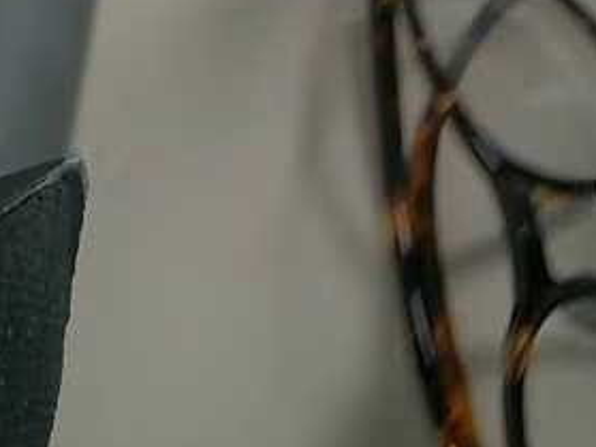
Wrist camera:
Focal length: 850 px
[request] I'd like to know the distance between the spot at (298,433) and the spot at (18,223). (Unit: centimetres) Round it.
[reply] 7 cm
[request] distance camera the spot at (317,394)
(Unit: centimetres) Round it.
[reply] 13 cm
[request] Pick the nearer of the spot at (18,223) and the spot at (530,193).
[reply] the spot at (18,223)
